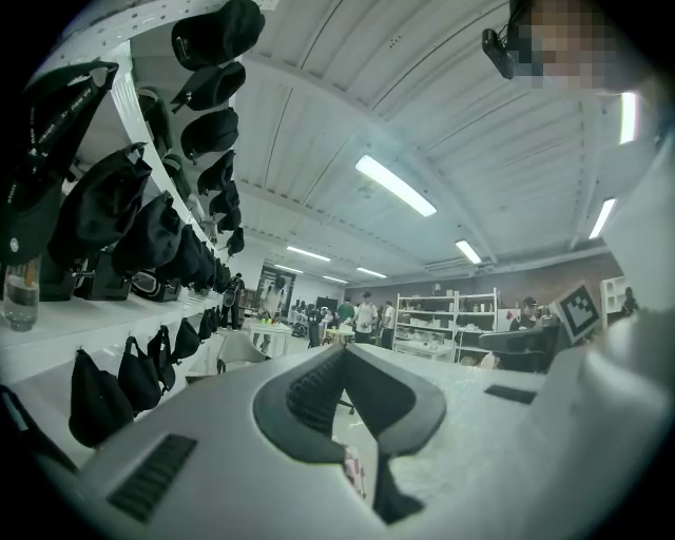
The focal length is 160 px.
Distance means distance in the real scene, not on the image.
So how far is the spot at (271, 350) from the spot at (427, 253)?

4.13 meters

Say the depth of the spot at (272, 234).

4.10 meters

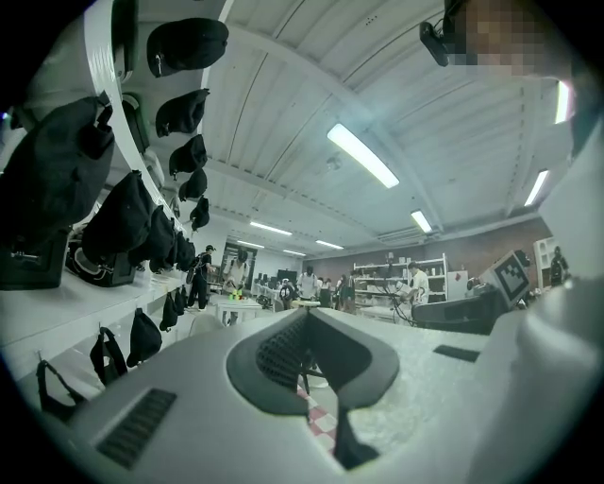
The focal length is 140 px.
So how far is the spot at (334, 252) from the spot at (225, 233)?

3.82 meters

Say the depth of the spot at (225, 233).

4.17 meters

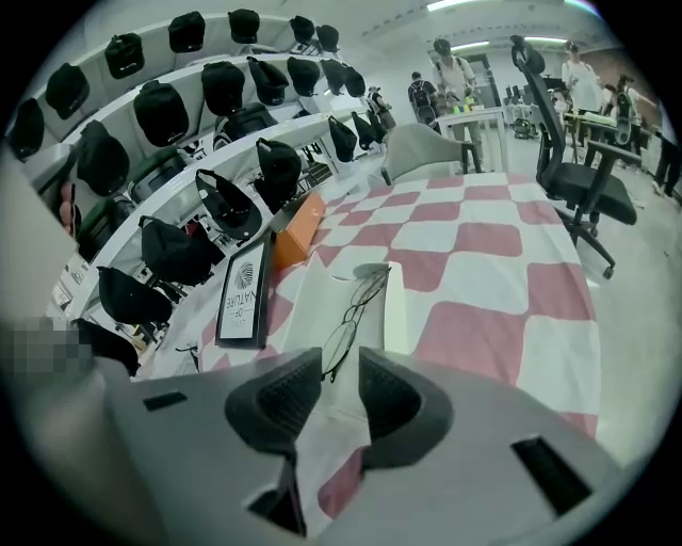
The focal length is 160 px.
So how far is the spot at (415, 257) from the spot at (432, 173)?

0.98 meters

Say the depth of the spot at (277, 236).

0.28 meters

